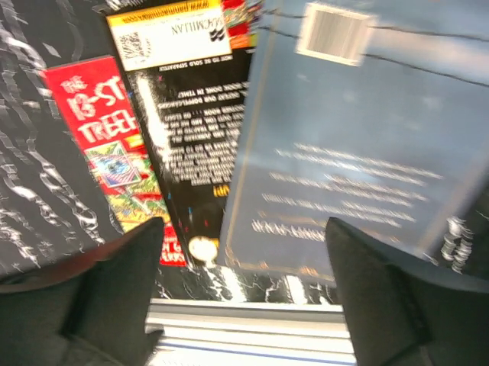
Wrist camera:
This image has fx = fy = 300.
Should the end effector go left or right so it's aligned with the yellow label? left
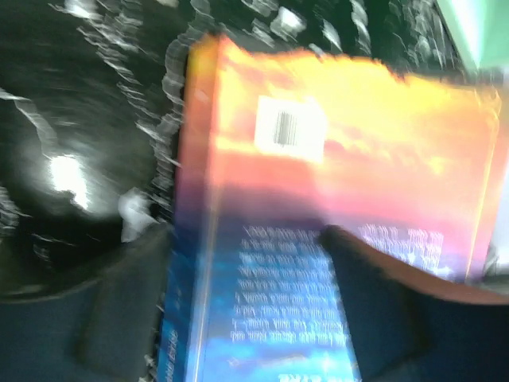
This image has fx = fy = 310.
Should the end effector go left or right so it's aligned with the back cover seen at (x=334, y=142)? right
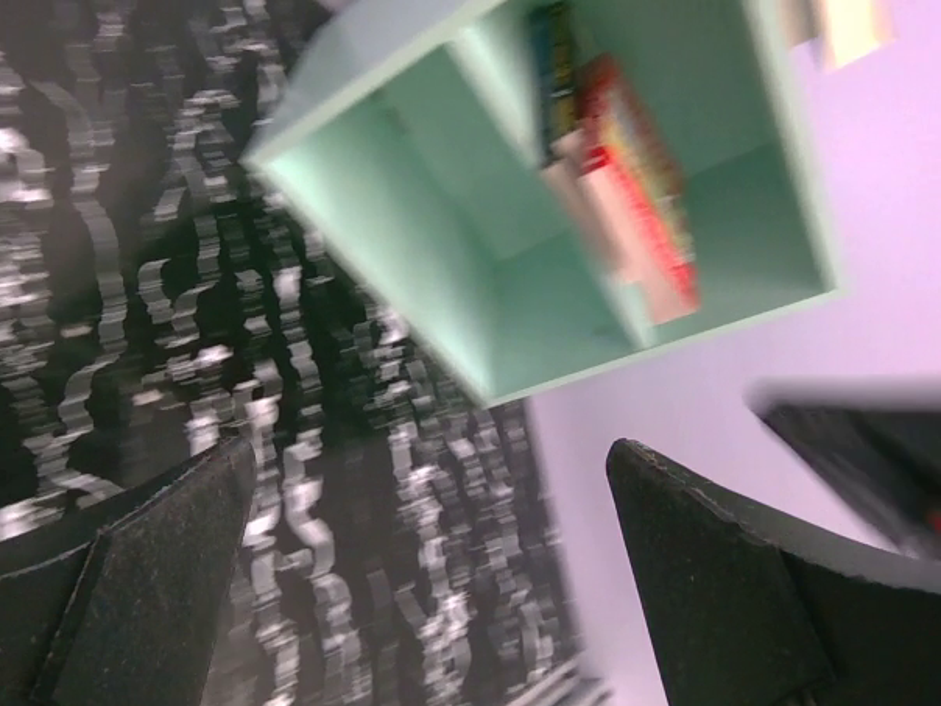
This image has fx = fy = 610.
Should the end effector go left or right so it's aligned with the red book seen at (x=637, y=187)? right
